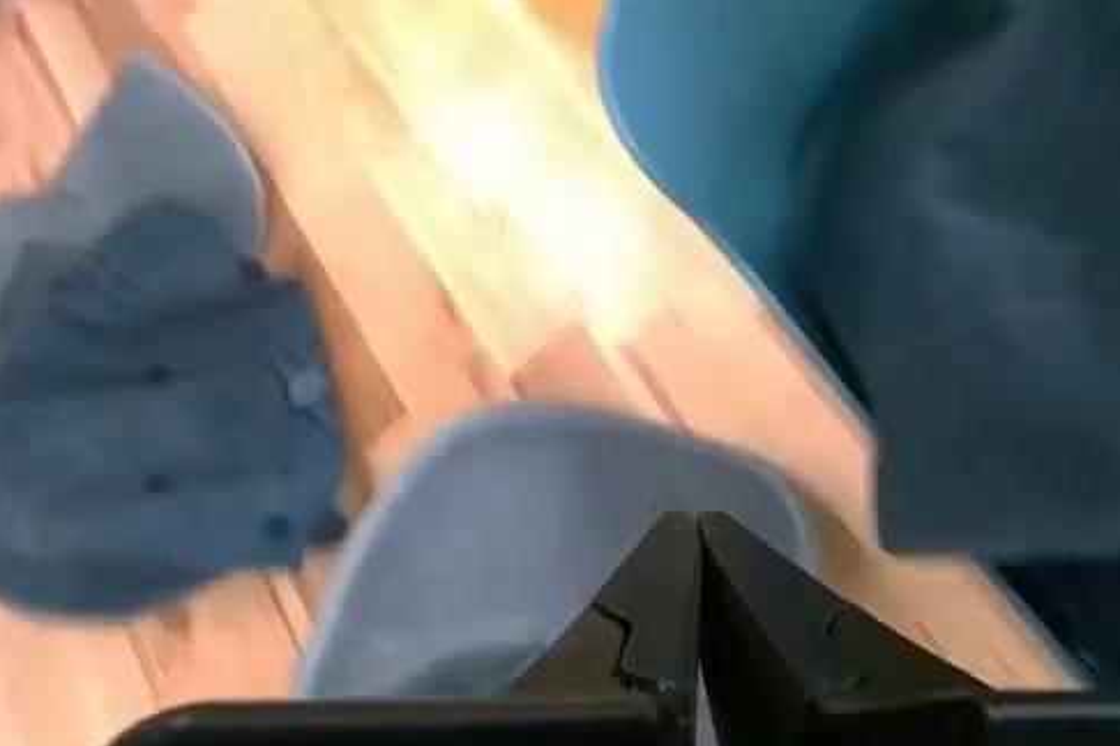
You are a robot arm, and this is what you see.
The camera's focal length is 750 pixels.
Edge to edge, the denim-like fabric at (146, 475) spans 0.143 m.
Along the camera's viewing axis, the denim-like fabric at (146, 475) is 0.295 m out.
